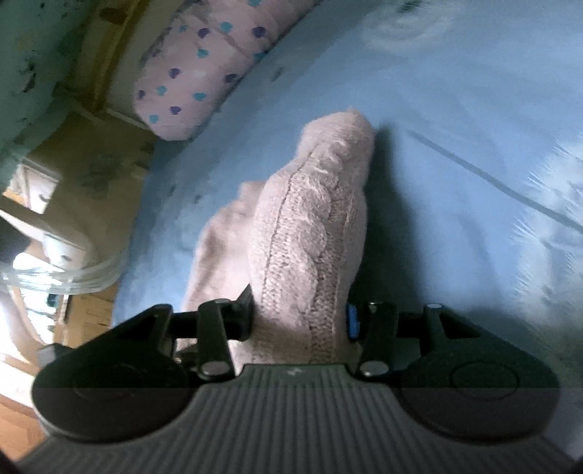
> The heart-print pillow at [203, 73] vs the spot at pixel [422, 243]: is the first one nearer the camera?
No
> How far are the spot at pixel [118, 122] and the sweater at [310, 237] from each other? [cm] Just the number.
179.5
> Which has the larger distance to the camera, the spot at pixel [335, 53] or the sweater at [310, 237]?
spot at pixel [335, 53]
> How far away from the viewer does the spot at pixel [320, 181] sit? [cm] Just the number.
14.3
